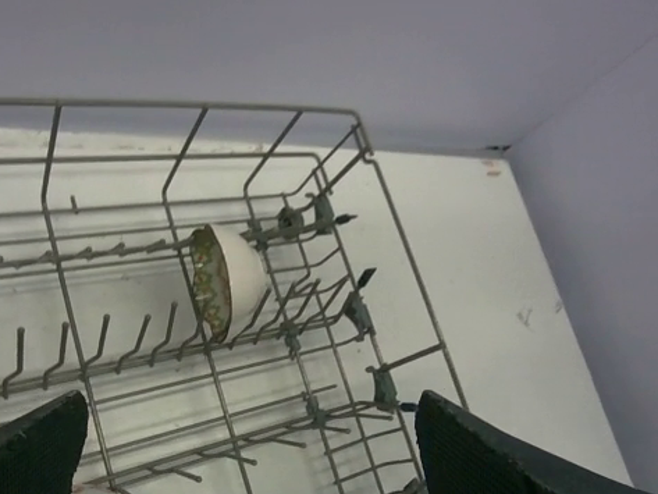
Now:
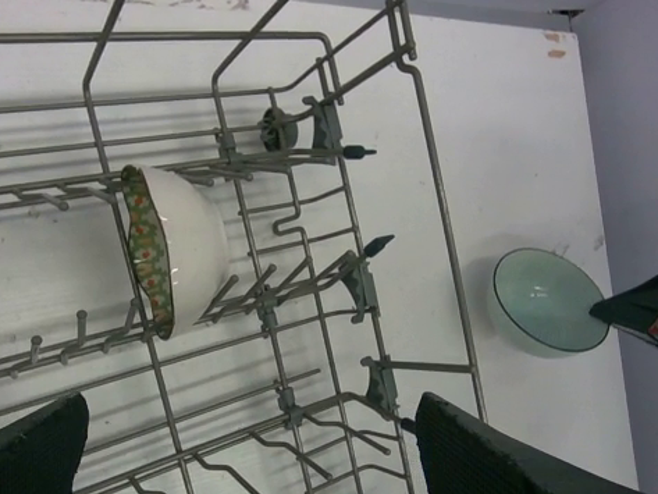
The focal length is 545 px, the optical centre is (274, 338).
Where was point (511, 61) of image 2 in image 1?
[458, 179]
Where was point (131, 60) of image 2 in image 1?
[189, 184]
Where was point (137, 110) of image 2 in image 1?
[195, 210]
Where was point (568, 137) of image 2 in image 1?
[514, 228]
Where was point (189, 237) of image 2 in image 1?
[241, 255]
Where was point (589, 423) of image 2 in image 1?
[579, 452]
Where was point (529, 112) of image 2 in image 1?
[478, 211]
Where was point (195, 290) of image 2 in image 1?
[245, 288]
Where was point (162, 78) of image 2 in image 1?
[210, 191]
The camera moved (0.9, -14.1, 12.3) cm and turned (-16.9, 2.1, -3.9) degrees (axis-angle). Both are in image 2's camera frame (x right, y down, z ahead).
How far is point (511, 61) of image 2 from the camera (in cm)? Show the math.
Match in image 1: (458, 179)
Lens distortion: small
With the camera's turn undone = (458, 179) rotated by (16.9, -2.1, 3.9) degrees = (478, 1)
Shift in y = 1 - 61 = -60 px
Pixels from centre = 1 - 338 = -337 px
Depth = (focal length * move down - pixels from centre * move ahead) / shift = (545 * (-14.1) - (-337) * 12.3) / (-60) = (-7684.5 - (-4145.1)) / (-60) = -3539.4 / (-60) = 59.0 cm
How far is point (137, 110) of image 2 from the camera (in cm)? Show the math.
Match in image 1: (195, 210)
Lens distortion: small
With the camera's turn undone = (195, 210) rotated by (16.9, -2.1, 3.9) degrees = (179, 14)
Shift in y = 14 - 110 = -96 px
Pixels from centre = 14 - 338 = -324 px
Depth = (focal length * move down - pixels from centre * move ahead) / shift = (545 * (-14.1) - (-324) * 12.3) / (-96) = (-7684.5 - (-3985.2)) / (-96) = -3699.3 / (-96) = 38.5 cm
